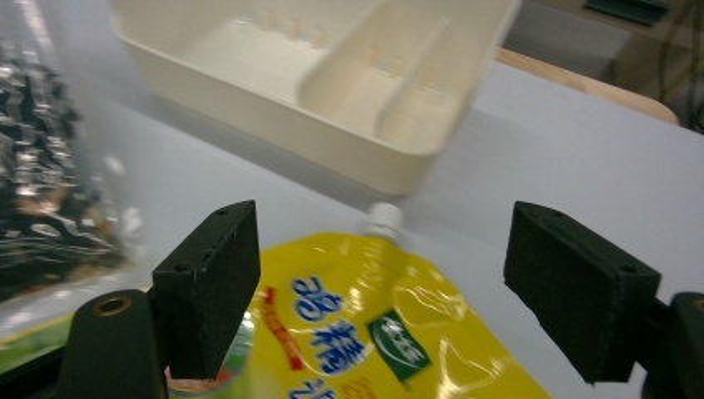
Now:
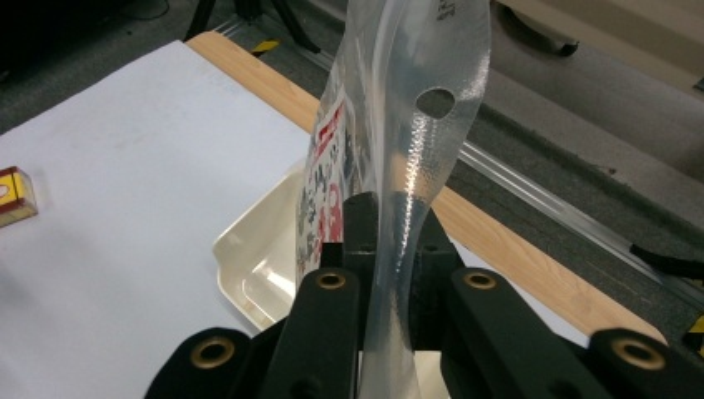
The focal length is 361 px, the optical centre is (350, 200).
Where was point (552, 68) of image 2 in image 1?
hidden
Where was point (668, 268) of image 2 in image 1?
hidden
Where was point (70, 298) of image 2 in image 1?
out of view
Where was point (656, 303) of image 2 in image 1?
hidden
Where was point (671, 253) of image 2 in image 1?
hidden
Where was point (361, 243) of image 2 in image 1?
on the gripper
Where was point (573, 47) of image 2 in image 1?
hidden
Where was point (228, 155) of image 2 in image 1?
out of view
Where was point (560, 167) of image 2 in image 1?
hidden
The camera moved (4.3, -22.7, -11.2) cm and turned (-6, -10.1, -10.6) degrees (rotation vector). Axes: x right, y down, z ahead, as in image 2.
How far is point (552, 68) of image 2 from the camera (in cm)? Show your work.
Match in image 1: hidden, so can't triangulate
Estimated depth ~ 154.6 cm
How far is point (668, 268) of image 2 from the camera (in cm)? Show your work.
Match in image 1: hidden, so can't triangulate
Estimated depth ~ 107.0 cm
